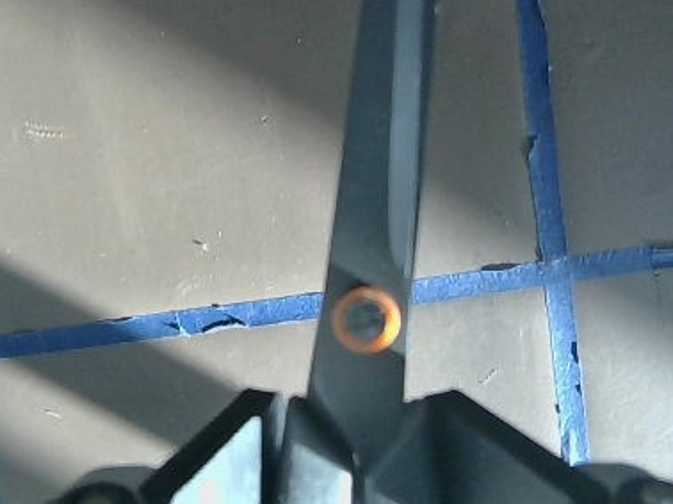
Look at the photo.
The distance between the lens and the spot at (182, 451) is 121 millimeters.
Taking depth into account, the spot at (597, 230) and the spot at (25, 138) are 216 millimeters apart.
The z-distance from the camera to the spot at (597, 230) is 317 millimeters.
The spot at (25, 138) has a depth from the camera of 303 millimeters.
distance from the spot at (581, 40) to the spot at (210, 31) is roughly 133 millimeters
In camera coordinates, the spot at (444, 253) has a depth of 317 millimeters.
